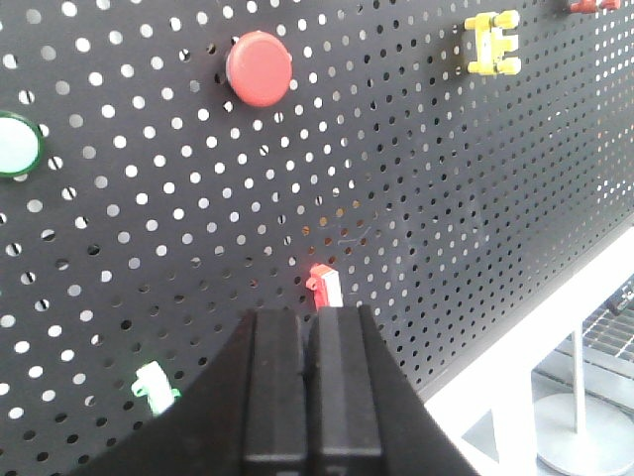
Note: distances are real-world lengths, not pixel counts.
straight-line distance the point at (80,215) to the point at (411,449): 221 mm
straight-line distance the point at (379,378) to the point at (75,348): 224 mm
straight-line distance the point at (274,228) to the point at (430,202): 147 mm
